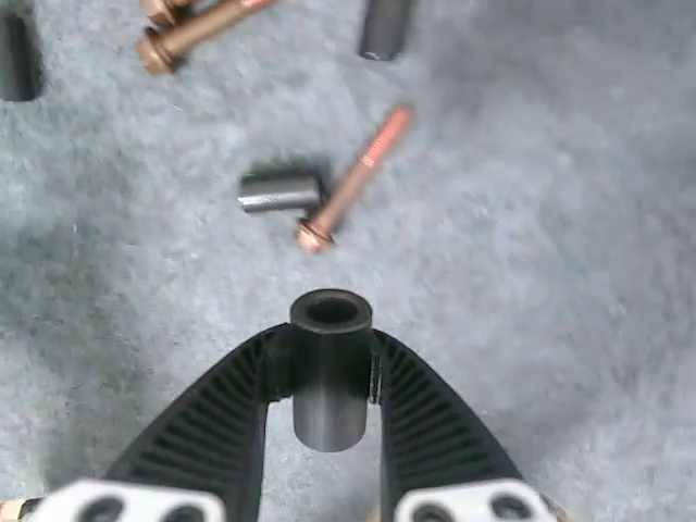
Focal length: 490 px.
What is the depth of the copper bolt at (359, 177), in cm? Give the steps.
Physical size ≈ 7.4 cm
Edges: (304, 248), (411, 112)
Size in pixels = sqrt((411 - 304)^2 + (248 - 112)^2) = 173 px
Distance = focal length * physical size / size in pixels = 490 * 7.4 / 173 = 21.0 cm
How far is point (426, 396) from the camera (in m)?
0.104
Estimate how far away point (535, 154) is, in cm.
21.2
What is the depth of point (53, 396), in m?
0.271
